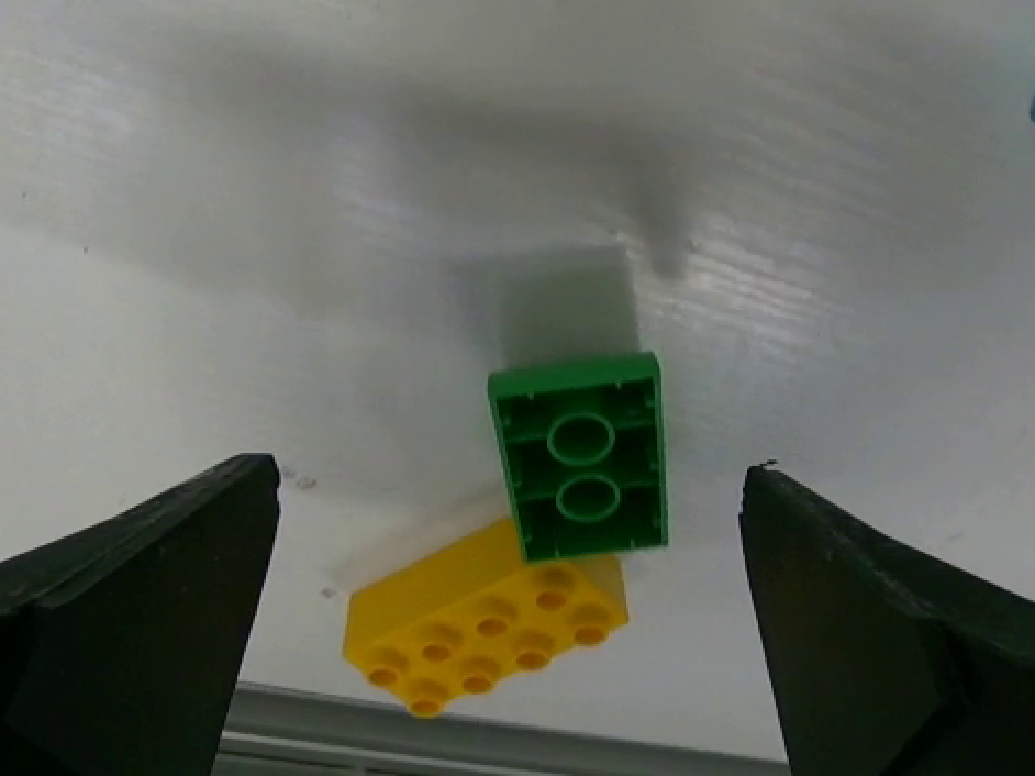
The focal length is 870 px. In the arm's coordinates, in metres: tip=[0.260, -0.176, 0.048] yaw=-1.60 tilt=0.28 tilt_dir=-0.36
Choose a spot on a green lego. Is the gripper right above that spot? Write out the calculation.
Green lego: at (574, 423)
Spot straight below the gripper: (498, 422)
Offset right in the picture ≈ 0.015 m
Offset up in the picture ≈ -0.004 m
Picture right, in the arm's axes = (cos(yaw), sin(yaw)) = (cos(-1.60), sin(-1.60)) = (-0.029, -1.000)
Picture up, in the arm's axes = (-sin(yaw), cos(yaw)) = (1.000, -0.029)
Move = offset right * picture right + offset up * picture up = 0.015 * (-0.029, -1.000) + (-0.004) * (1.000, -0.029) = (-0.004, -0.015) m
New position = tip + move = (0.260, -0.176) + (-0.004, -0.015) = (0.256, -0.191) m
Length of the move = sqrt((-0.004)^2 + (-0.015)^2) = 0.016 m
Lined up (within 0.02 m)? 0.016 < 0.02, so yes
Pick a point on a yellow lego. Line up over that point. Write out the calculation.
Yellow lego: at (466, 618)
Spot straight below the gripper: (498, 422)
Offset right in the picture ≈ -0.008 m
Offset up in the picture ≈ -0.060 m
Picture right, in the arm's axes = (cos(yaw), sin(yaw)) = (cos(-1.60), sin(-1.60)) = (-0.029, -1.000)
Picture up, in the arm's axes = (-sin(yaw), cos(yaw)) = (1.000, -0.029)
Move = offset right * picture right + offset up * picture up = -0.008 * (-0.029, -1.000) + (-0.060) * (1.000, -0.029) = (-0.060, 0.010) m
New position = tip + move = (0.260, -0.176) + (-0.060, 0.010) = (0.200, -0.166) m
Length of the move = sqrt((-0.060)^2 + 0.010^2) = 0.061 m
Already lined up (within 0.02 m)? 0.061 >= 0.02, so no
